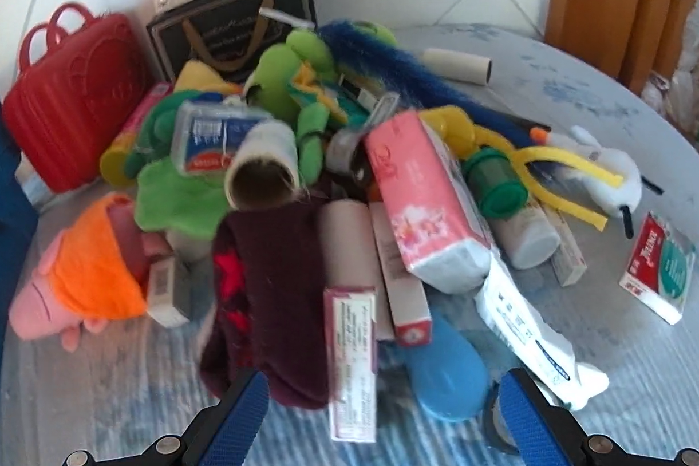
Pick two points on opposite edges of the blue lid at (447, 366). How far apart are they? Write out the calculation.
True span ≈ 5.4 cm
Endpoints: (412, 393), (474, 347)
Apparent span = √((474 − 412)² + (393 − 347)²) = 77 px
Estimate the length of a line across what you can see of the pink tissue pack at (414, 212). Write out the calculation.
True span ≈ 4.6 cm
Endpoints: (390, 224), (457, 191)
Apparent span = √((457 − 390)² + (224 − 191)²) = 75 px
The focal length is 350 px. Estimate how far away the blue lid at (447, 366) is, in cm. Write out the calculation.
Depth = focal length × true span ÷ apparent span = 350 × 5.4 ÷ 77 = 24.5 cm
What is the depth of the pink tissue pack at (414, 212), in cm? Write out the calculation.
Depth = focal length × true span ÷ apparent span = 350 × 4.6 ÷ 75 = 21.5 cm
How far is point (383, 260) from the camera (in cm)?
23.5
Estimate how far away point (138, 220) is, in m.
0.227
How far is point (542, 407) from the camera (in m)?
0.086
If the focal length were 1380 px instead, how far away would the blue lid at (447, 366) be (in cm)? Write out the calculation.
Depth = focal length × true span ÷ apparent span = 1380 × 5.4 ÷ 77 = 96.8 cm
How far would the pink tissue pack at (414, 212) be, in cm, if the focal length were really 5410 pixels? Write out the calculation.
Depth = focal length × true span ÷ apparent span = 5410 × 4.6 ÷ 75 = 331.8 cm
